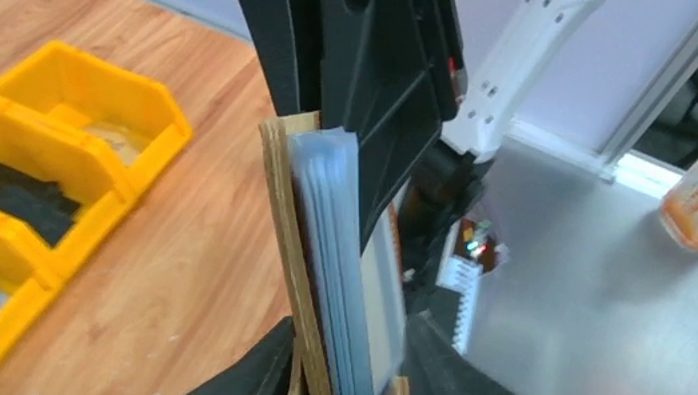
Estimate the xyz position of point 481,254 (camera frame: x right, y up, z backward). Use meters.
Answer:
(0.164, -0.071, -0.712)

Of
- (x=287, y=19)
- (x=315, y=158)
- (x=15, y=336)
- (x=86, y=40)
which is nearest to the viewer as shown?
(x=315, y=158)

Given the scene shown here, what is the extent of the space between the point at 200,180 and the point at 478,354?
1.228ft

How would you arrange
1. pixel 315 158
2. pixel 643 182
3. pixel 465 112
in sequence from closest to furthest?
pixel 315 158, pixel 465 112, pixel 643 182

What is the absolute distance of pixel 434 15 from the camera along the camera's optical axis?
0.202 m

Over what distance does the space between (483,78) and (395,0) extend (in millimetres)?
408

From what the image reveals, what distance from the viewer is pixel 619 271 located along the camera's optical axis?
0.759 metres

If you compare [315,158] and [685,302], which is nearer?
[315,158]

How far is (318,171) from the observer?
9.8 cm

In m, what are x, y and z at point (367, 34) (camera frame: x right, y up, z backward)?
(0.006, 0.048, -0.174)

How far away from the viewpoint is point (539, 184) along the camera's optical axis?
2.756 ft

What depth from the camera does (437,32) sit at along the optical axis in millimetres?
205

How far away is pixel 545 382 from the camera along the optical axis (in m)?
0.611

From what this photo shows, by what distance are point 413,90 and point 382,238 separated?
5.2 cm

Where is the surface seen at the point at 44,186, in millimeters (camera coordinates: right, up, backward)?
(-320, 11, -609)

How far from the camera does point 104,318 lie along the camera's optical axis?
539 mm

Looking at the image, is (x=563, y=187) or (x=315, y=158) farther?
(x=563, y=187)

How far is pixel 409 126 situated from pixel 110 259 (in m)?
0.469

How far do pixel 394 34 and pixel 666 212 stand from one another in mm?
784

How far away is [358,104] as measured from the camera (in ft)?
0.582

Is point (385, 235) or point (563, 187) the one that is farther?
point (563, 187)

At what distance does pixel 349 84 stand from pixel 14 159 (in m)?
0.563

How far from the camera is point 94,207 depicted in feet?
1.852
